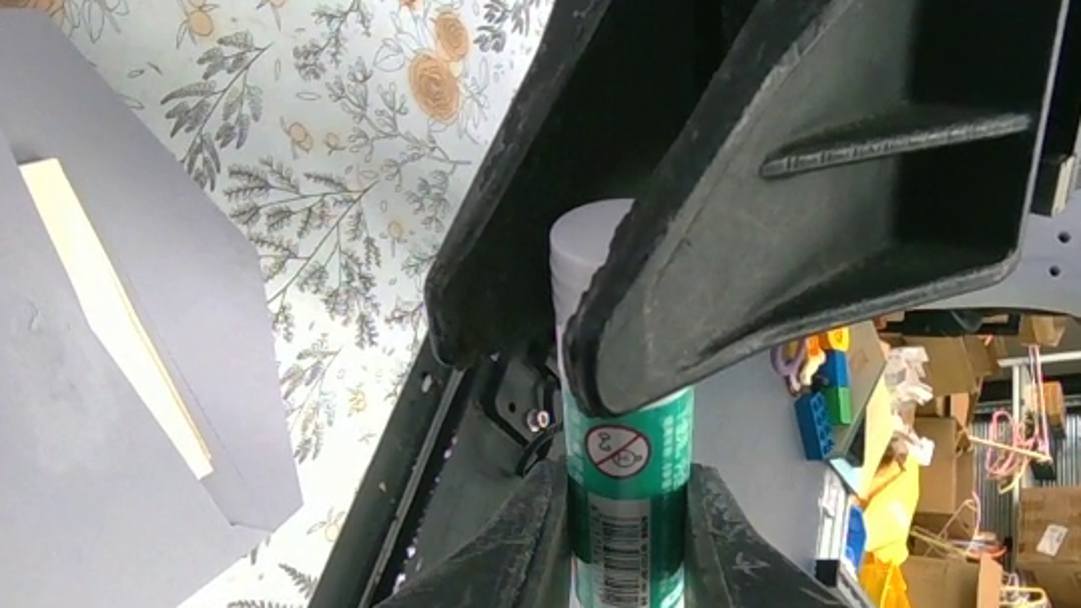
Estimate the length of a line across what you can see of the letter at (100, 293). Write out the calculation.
True size ≈ 13.1 cm
Edge pixels: (32, 163), (198, 477)
Apparent size = √((198 − 32)² + (477 − 163)²) = 355 px
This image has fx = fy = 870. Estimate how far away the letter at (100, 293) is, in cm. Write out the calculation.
Depth = focal length × true size / apparent size = 870 × 13.1 / 355 = 32.1 cm
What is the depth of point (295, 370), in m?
0.396
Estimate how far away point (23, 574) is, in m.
0.292
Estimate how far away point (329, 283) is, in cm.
41.7
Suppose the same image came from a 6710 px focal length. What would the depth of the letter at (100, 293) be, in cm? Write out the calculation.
Depth = focal length × true size / apparent size = 6710 × 13.1 / 355 = 247.6 cm
